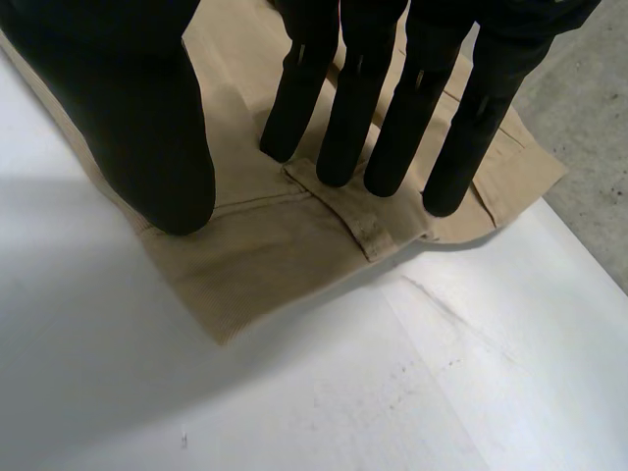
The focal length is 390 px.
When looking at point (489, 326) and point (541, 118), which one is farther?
point (541, 118)

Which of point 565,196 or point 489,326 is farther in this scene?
point 565,196

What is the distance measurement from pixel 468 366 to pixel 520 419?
3.5 cm

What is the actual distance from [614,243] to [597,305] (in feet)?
0.743

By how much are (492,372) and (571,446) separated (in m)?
0.057

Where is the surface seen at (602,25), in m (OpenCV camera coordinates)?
(0.411, -0.291, 0.539)

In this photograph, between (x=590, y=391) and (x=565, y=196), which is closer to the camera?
(x=590, y=391)

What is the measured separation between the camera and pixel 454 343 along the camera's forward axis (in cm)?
17.3

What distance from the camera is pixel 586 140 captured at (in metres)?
0.559

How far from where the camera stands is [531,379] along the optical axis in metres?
0.196

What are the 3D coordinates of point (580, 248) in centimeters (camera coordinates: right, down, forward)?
(37.2, 2.3, 52.8)

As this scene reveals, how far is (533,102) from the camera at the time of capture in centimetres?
60.1

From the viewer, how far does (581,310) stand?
33.1 cm

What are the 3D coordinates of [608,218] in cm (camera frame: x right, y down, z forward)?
(42.6, -2.0, 54.7)

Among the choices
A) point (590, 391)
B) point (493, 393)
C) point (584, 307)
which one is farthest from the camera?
point (584, 307)

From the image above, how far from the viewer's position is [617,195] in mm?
538

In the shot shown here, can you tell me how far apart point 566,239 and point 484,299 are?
371mm

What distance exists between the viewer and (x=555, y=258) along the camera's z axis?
0.387m

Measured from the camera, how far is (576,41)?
560 mm

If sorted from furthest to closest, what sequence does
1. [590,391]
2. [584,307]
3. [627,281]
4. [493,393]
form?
1. [627,281]
2. [584,307]
3. [590,391]
4. [493,393]

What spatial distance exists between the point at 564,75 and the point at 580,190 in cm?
17.5

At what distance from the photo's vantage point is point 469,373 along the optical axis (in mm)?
167

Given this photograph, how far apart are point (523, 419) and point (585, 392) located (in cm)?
8.8
